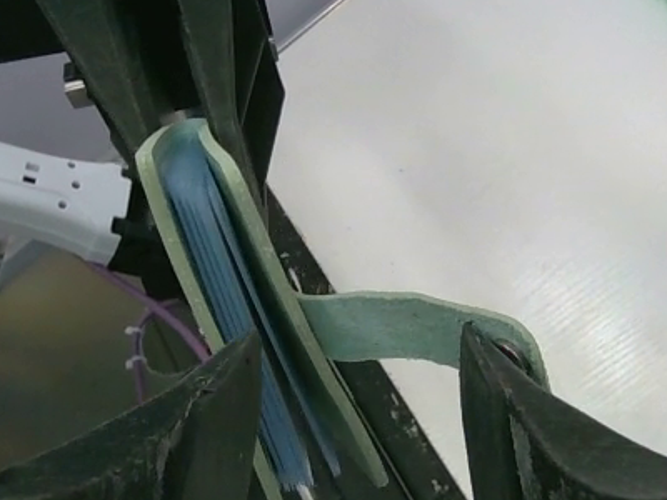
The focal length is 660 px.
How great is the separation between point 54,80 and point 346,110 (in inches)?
12.51

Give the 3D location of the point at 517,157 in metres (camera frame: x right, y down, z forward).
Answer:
(0.153, -0.077, 0.533)

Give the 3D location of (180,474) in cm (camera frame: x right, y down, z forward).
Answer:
(-2.1, 3.1, 9.2)

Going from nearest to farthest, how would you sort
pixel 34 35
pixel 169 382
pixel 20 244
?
pixel 34 35
pixel 169 382
pixel 20 244

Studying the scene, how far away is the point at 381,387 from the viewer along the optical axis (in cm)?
50.4

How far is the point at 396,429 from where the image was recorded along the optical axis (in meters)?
0.485

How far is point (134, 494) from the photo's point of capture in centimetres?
7.6

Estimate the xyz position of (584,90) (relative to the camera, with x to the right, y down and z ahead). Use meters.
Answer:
(0.209, -0.133, 0.532)

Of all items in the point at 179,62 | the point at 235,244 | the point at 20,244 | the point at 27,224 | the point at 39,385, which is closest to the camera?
the point at 235,244

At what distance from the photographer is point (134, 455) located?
3.26 inches

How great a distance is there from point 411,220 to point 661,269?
20.4cm

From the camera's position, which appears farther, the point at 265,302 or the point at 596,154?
the point at 596,154

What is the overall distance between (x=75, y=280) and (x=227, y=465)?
2.149ft

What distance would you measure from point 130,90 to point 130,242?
0.304 meters

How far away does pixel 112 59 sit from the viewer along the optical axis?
19.6 cm

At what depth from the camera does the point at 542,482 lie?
7.1 centimetres

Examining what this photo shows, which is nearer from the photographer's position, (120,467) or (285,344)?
(120,467)

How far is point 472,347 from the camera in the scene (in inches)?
5.17

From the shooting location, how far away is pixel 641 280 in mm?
442

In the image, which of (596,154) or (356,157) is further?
(356,157)

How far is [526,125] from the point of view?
0.544 metres

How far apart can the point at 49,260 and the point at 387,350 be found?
67.4 cm

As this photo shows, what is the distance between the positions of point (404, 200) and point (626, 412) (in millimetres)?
252
